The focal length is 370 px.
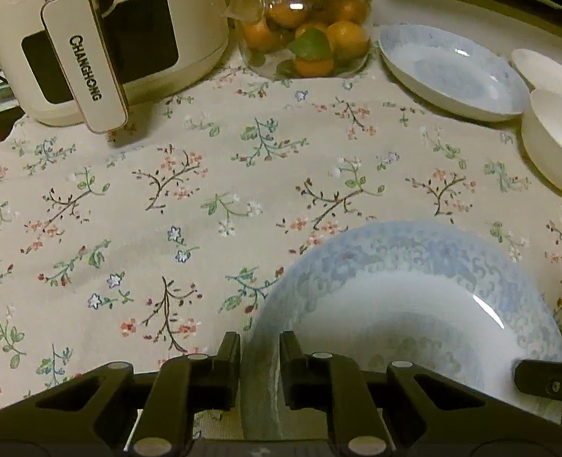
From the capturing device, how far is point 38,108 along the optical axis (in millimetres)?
280

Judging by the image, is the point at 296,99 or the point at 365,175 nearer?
the point at 365,175

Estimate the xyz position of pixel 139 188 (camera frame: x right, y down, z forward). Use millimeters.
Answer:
(-103, -30, 250)

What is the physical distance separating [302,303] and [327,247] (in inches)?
1.26

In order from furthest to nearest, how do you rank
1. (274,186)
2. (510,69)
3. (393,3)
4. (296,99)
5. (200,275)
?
(393,3) → (510,69) → (296,99) → (274,186) → (200,275)

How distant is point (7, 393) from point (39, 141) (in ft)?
0.783

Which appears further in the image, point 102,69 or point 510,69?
point 510,69

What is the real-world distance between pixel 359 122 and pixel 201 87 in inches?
5.90

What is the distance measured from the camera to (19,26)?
0.673 feet

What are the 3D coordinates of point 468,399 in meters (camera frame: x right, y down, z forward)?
(0.047, 0.040, 0.073)

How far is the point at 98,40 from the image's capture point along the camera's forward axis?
0.197m

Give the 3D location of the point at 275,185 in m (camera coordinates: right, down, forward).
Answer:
(-0.003, -0.030, 0.249)

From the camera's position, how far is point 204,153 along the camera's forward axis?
267 mm

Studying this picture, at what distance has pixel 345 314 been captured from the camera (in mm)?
183

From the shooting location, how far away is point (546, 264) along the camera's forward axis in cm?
21.8

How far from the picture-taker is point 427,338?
178 mm

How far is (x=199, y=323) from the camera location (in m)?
0.194

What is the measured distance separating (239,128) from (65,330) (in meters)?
0.196

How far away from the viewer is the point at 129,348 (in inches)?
7.24

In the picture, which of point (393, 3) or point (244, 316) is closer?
point (244, 316)

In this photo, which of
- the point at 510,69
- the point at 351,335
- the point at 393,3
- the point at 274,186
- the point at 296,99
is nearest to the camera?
the point at 351,335

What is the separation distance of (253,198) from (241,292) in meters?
0.068

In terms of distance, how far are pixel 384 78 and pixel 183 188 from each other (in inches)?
9.18
